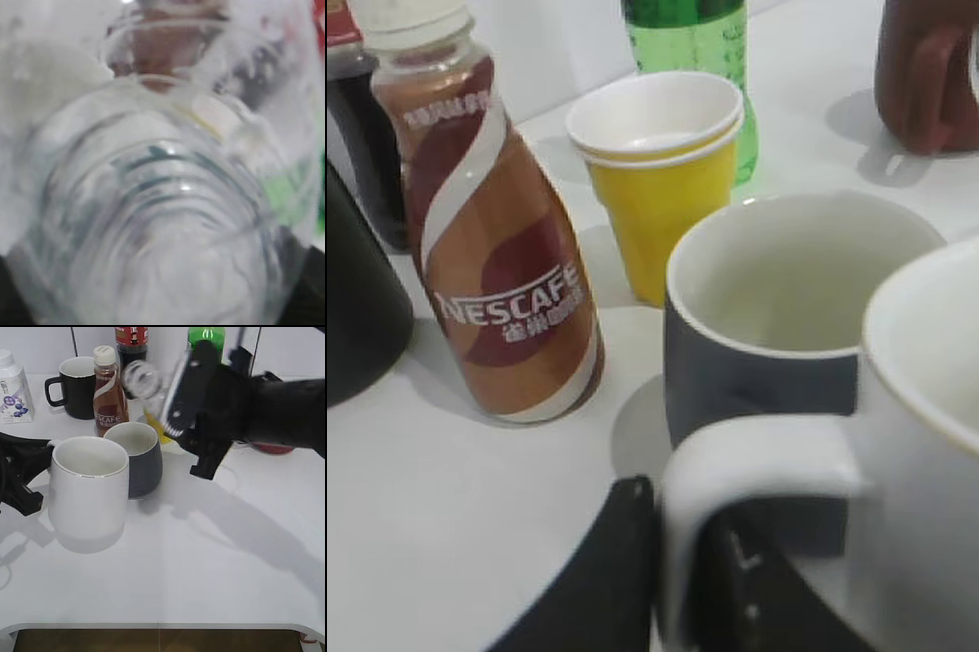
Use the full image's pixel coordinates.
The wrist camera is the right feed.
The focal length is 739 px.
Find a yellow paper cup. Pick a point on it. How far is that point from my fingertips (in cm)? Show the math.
Where the fingertips would meet: at (672, 530), depth ≈ 12.0 cm
Yellow paper cup: at (658, 166), depth ≈ 27.7 cm
Ahead = object depth - fingertip depth = 27.7 - 12.0 = 15.7 cm
Right of the fingertips ≈ -0.2 cm
Down from the fingertips ≈ -9.5 cm
Distance = √(ahead² + right² + down²) = √(15.7² + (-0.2)² + (-9.5)²) = 18.4 cm
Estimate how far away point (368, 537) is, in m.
0.254
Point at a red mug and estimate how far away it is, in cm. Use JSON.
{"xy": [931, 76], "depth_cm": 35.6}
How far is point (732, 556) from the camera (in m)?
0.091
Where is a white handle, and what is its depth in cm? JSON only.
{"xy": [756, 467], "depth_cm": 9.5}
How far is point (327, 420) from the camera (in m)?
0.304
